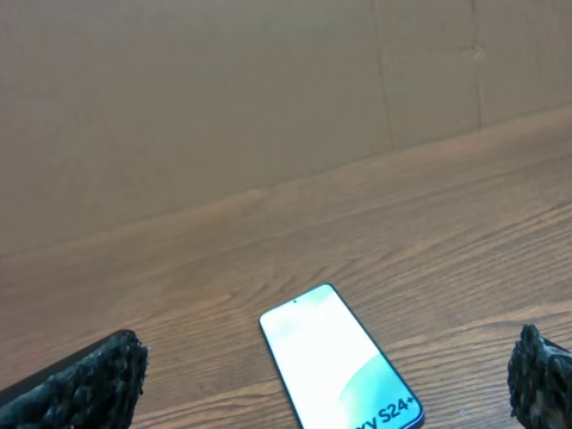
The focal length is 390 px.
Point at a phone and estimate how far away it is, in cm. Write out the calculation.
Pixel: (349, 392)
Edge pixels: (290, 396), (379, 350)
Apparent size = sqrt((379 - 290)^2 + (396 - 350)^2) = 100 px
Actual size ≈ 7.2 cm
Distance from the camera = focal length * actual size / apparent size = 390 * 7.2 / 100 = 28.1 cm
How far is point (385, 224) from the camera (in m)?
0.45
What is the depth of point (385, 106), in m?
0.60
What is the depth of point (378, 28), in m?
0.55
